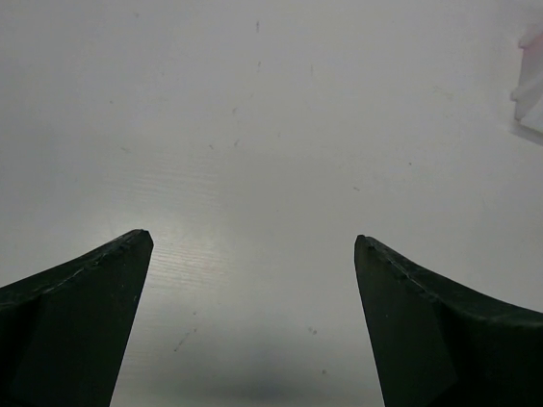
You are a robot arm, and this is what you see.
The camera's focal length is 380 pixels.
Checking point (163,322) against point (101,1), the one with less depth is point (163,322).
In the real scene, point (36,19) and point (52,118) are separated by 4.8 inches, point to point.
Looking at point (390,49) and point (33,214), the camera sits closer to point (33,214).
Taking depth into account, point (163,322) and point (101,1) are 14.4 inches apart.
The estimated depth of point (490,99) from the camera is 19.2 inches.
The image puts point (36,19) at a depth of 16.0 inches.
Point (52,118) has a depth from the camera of 15.1 inches.
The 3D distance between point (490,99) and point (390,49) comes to 5.7 inches.
